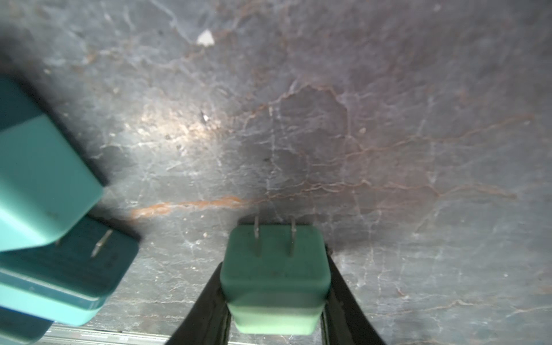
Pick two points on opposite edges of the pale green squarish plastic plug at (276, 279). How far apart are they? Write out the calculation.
True span ≈ 4.3 cm
Edge pixels: (220, 278), (330, 280)
Span in pixels = √((330 − 220)² + (280 − 278)²) = 110 px
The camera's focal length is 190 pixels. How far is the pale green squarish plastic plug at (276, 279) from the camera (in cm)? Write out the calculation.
Distance = focal length × true span ÷ span in pixels = 190 × 4.3 ÷ 110 = 7.4 cm
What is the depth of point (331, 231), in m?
0.093
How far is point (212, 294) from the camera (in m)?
0.077
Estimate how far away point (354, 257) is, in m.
0.104
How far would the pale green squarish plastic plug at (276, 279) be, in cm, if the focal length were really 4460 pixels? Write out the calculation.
Distance = focal length × true span ÷ span in pixels = 4460 × 4.3 ÷ 110 = 174.3 cm
